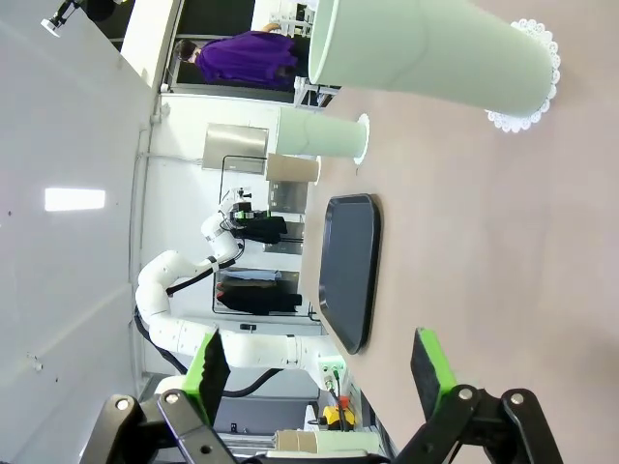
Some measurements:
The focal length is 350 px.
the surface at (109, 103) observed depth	2.9 meters.
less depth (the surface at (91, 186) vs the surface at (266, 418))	The surface at (91, 186).
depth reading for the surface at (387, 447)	0.7 meters.
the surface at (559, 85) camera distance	0.2 meters.
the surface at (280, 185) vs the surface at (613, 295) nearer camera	The surface at (613, 295).
